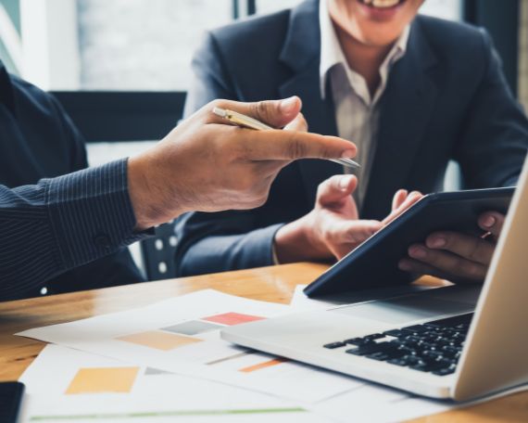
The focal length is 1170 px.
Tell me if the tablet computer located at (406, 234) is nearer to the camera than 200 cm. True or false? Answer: True
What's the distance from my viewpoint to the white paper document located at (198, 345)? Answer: 91.1 cm
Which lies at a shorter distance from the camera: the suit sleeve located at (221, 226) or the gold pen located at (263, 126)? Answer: The gold pen
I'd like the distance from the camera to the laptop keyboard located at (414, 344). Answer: 84.6 cm
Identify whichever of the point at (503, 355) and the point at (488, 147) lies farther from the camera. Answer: The point at (488, 147)
